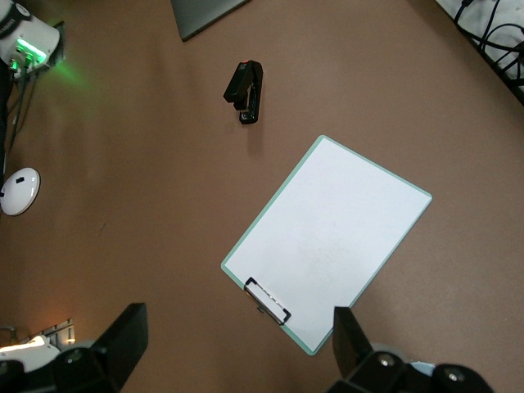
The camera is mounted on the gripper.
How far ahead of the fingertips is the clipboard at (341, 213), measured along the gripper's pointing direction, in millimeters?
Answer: 365 millimeters forward.
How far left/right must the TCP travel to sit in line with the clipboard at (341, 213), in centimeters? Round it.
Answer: For the clipboard at (341, 213): 14 centimeters right.
